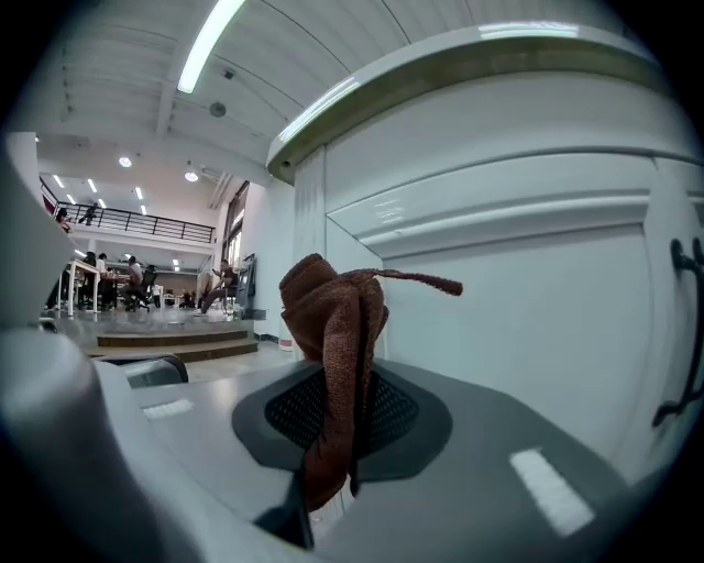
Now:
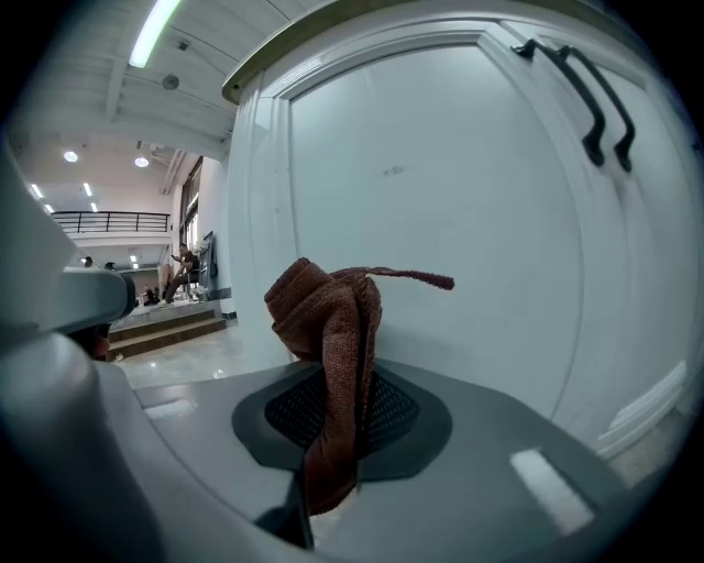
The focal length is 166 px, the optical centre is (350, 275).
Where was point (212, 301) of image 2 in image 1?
[247, 321]
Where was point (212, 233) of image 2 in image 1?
[254, 255]
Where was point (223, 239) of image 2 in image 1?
[263, 262]
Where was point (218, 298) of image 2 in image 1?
[252, 318]
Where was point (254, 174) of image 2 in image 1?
hidden
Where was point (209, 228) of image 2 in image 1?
[251, 250]
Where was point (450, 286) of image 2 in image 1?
moved
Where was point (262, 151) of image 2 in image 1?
hidden
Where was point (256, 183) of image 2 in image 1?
hidden
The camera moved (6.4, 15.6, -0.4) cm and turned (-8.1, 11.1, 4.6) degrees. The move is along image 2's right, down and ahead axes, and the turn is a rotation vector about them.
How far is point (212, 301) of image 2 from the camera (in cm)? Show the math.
In image 1: (247, 321)
Lens distortion: too large to triangulate
Depth ≈ 202.2 cm
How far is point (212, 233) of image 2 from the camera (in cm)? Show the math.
In image 1: (254, 255)
Lens distortion: too large to triangulate
Depth ≈ 228.2 cm
